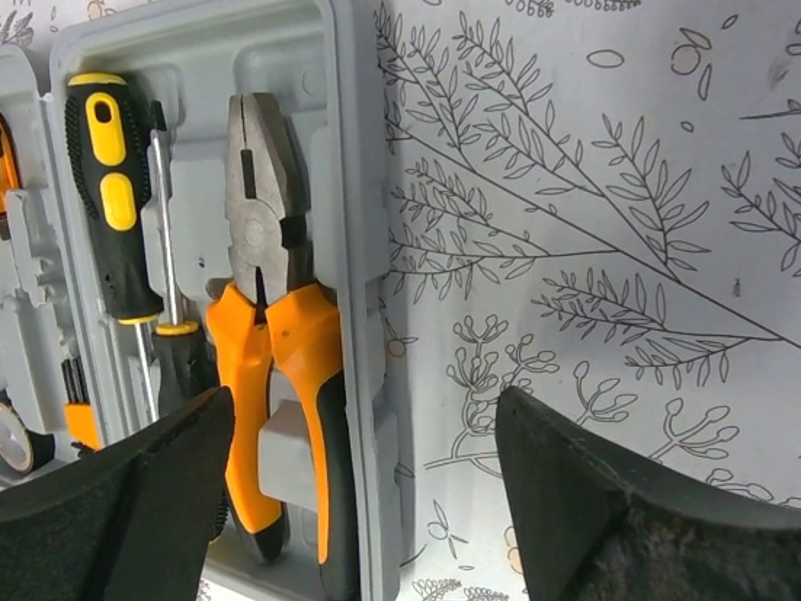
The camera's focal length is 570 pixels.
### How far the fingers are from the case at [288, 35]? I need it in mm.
~106 millimetres.

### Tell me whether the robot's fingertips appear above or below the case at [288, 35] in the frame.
Below.

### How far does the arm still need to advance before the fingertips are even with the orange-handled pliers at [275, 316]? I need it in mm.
~27 millimetres.

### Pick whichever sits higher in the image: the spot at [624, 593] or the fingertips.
The fingertips.

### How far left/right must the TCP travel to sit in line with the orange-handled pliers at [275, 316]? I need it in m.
0.026 metres to the left.

